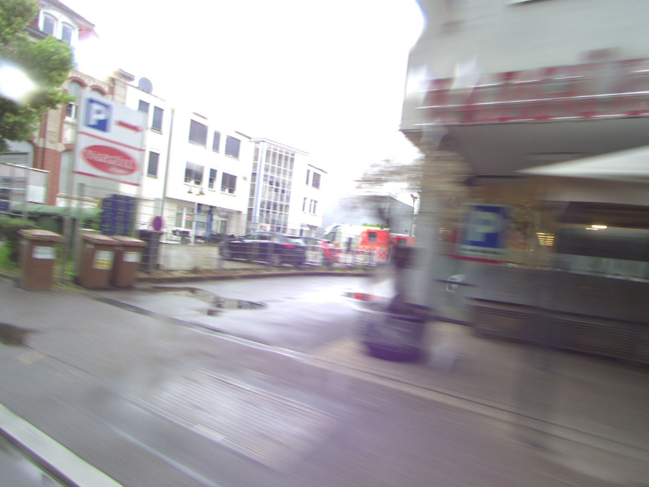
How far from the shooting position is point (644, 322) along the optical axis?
617cm

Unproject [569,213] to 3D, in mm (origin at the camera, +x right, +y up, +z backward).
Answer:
(1889, 223, -3195)

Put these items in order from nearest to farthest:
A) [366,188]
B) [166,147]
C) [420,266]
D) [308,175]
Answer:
[366,188], [420,266], [166,147], [308,175]

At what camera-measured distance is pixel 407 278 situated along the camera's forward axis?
5.54m

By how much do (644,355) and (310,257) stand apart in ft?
38.8

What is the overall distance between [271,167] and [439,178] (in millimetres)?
38077

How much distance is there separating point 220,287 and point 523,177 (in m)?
7.56

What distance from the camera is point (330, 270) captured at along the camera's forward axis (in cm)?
1887

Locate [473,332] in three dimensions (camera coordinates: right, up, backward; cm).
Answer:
(280, -162, -764)

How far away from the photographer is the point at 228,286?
10846 mm

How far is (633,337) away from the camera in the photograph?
625 cm

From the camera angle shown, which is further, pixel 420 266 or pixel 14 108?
pixel 14 108

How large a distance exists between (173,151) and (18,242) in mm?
23447

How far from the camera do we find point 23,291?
6949mm

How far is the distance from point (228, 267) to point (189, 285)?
3425 mm

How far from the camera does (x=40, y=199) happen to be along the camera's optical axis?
1209 centimetres

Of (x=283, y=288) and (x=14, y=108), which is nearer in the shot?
(x=283, y=288)

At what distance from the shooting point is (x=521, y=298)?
7119mm

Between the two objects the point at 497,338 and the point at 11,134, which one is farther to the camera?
the point at 11,134

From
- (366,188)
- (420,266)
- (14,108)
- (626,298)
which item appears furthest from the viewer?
(14,108)

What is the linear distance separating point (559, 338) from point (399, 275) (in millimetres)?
3342

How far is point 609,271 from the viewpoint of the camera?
7.34 meters

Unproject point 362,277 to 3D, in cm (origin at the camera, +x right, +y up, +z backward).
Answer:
(196, -170, -2078)
